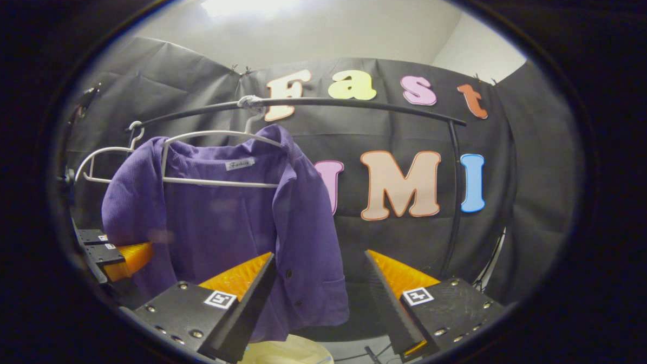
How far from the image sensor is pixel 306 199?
1.216 feet

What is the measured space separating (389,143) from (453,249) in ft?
1.710

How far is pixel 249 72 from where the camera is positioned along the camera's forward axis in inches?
36.32

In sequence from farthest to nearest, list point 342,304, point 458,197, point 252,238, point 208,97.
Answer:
point 208,97 → point 342,304 → point 458,197 → point 252,238

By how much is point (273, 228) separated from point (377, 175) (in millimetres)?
480

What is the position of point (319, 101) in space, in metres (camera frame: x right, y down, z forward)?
(-0.006, -0.179, 0.306)

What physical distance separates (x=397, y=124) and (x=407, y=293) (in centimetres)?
75.6

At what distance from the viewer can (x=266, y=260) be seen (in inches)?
4.87

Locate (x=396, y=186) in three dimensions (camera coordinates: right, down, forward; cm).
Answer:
(29.1, 1.8, 64.3)

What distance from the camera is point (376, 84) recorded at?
719 mm

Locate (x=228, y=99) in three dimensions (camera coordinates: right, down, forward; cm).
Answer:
(-57.5, -57.4, 82.0)

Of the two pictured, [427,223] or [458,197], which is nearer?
[458,197]

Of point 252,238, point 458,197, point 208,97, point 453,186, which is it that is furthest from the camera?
point 208,97

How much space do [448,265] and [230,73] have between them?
5.057 feet

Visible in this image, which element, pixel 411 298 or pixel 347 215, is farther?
pixel 347 215

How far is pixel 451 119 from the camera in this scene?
12.40 inches

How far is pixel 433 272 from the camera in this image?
0.573 meters

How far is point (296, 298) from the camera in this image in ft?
0.989

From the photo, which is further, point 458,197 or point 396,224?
point 396,224

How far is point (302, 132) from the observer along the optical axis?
763 millimetres

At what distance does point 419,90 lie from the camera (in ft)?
2.207

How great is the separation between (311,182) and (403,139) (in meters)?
0.503

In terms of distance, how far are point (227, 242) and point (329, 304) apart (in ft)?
1.086
